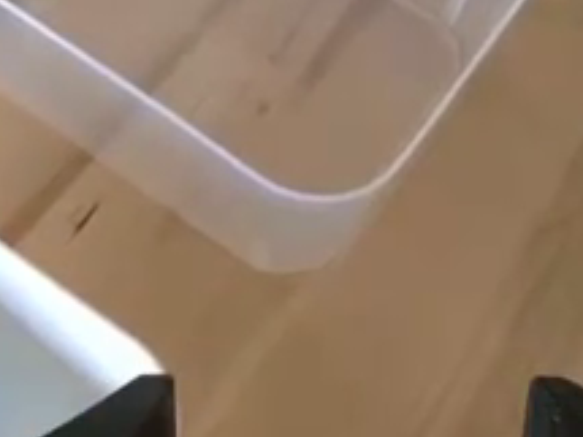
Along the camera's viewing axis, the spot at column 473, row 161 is 12.4 in out.
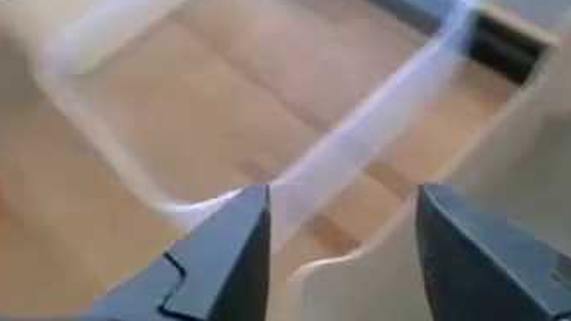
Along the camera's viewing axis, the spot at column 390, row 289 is 10.1 in out.
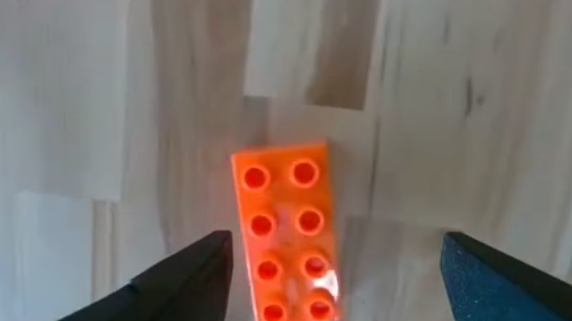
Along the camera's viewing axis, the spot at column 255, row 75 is 6.2 in out.
